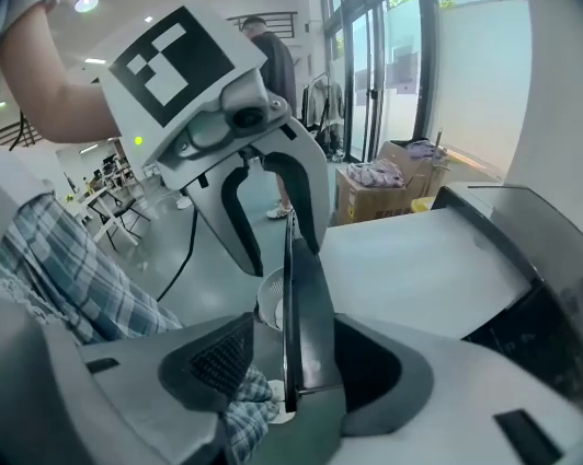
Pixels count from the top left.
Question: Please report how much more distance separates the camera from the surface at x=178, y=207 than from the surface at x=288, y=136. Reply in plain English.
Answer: Around 1.99 m deeper.

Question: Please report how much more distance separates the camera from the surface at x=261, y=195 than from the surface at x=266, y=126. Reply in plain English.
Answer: Around 1.94 m deeper.

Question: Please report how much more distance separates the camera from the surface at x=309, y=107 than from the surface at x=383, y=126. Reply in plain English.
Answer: Around 0.82 m deeper.

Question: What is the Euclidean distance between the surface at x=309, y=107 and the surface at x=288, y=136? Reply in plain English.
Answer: About 3.35 m apart.

